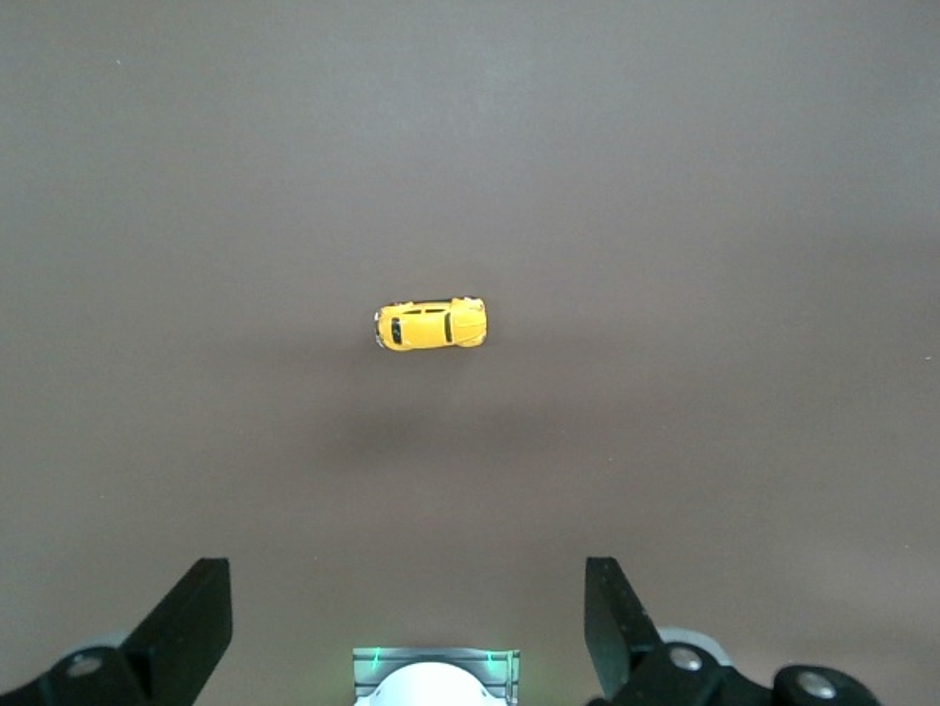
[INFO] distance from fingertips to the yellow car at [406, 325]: 16.6 inches
